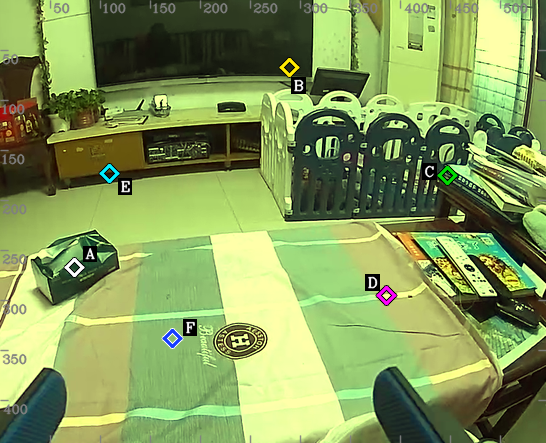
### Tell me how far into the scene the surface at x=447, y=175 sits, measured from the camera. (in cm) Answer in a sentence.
Seen from the camera, the surface at x=447, y=175 lies at a depth of 105.1 cm.

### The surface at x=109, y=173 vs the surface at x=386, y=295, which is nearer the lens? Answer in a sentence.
Of the surface at x=109, y=173 and the surface at x=386, y=295, the shallower in depth is the surface at x=386, y=295.

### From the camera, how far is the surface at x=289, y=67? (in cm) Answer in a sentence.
The range from the camera to the surface at x=289, y=67 is 285.1 cm.

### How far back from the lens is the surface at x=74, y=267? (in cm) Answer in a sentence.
The z-distance from the camera to the surface at x=74, y=267 is 62.3 cm.

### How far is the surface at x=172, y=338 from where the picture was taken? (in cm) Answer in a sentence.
The surface at x=172, y=338 lies at roughly 55.5 cm from the camera.

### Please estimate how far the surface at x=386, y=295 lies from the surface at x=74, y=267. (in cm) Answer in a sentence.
The distance of the surface at x=386, y=295 from the surface at x=74, y=267 is about 58.5 cm.

